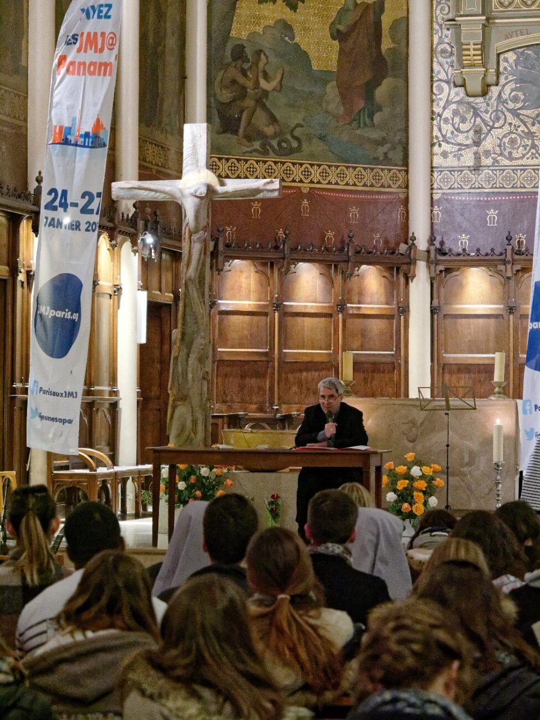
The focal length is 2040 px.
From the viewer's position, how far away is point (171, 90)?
29843mm

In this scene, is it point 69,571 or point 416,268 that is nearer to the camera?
point 69,571

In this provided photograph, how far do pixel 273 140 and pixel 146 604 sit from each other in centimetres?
2580

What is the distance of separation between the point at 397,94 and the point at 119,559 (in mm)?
26826

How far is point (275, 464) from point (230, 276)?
14066mm

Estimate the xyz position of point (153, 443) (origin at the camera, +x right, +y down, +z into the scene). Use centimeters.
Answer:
(-166, 119, 2908)

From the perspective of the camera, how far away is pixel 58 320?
44.6ft

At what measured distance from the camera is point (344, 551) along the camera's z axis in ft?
25.5

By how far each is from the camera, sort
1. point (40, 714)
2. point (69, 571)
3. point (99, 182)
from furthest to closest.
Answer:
1. point (99, 182)
2. point (69, 571)
3. point (40, 714)

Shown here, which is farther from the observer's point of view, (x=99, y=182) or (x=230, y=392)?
(x=230, y=392)

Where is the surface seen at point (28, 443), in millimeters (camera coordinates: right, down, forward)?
(-1616, 556, 13646)

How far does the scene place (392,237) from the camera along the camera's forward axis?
31.4 m

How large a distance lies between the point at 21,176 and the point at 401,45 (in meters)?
9.62

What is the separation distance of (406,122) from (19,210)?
1044 centimetres

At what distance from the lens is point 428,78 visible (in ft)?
104

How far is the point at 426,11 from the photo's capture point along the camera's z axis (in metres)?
31.6

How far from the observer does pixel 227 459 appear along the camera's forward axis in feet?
52.6

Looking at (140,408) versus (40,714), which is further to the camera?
(140,408)

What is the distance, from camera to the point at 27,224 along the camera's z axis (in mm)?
23516

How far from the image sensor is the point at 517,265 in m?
30.1

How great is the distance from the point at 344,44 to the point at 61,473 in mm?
12095

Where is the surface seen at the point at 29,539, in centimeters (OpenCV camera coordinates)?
(-99, 74, 840)

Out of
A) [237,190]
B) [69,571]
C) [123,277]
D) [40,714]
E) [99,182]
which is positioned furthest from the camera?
[123,277]
